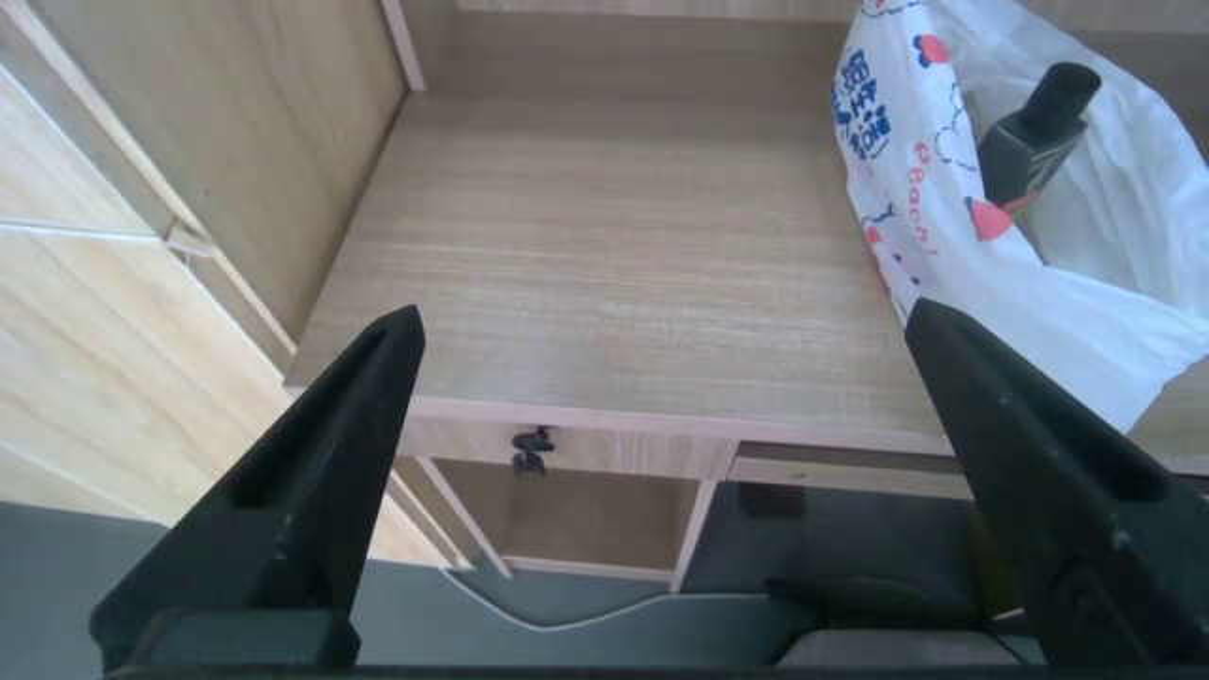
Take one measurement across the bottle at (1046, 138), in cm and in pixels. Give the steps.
Physical span ≈ 4.1 cm
Endpoints: (1014, 113), (1066, 155)
Span in pixels = √((1066 − 1014)² + (155 − 113)²) = 67 px
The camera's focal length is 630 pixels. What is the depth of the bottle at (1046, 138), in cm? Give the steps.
Depth = focal length × physical span ÷ span in pixels = 630 × 4.1 ÷ 67 = 38.6 cm
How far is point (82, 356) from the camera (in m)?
0.441
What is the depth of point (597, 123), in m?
0.512
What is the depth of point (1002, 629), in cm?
87.3
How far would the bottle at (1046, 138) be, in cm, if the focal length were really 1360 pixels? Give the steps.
Depth = focal length × physical span ÷ span in pixels = 1360 × 4.1 ÷ 67 = 83.2 cm
